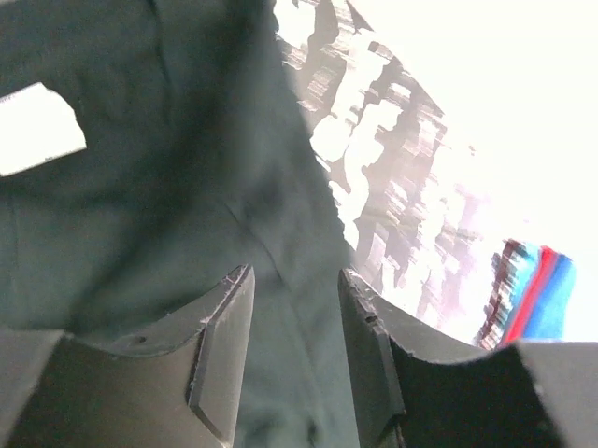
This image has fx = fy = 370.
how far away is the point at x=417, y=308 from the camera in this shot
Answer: About 39.2 cm.
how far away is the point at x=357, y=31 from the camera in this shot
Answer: About 23.9 cm.
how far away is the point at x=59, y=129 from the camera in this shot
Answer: About 14.8 cm.
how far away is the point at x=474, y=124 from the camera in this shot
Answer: About 36.6 cm.
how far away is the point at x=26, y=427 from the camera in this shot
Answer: About 3.4 cm.
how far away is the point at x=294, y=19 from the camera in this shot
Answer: About 20.7 cm.
